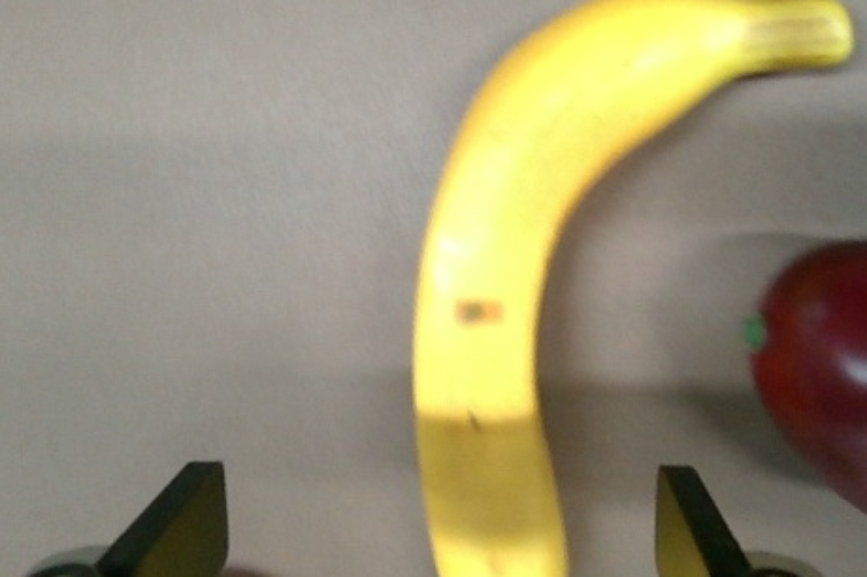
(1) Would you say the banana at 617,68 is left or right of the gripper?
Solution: right
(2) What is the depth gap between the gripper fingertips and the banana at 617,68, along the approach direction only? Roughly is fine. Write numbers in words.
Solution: one centimetre
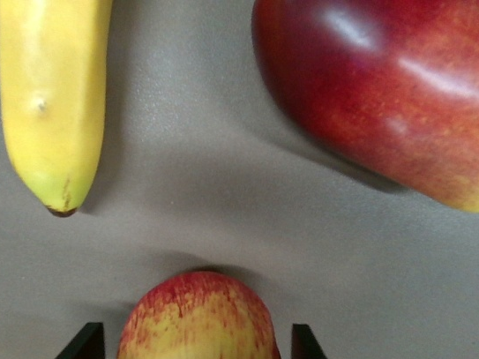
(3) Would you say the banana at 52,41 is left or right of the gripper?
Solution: left
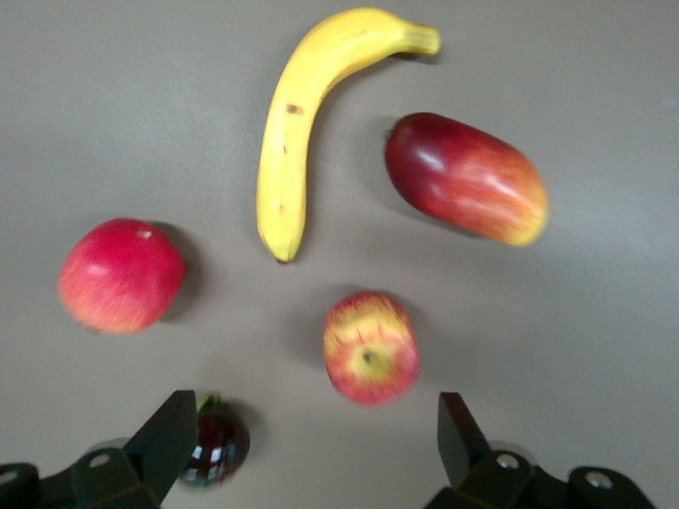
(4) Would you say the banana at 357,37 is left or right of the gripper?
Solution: right
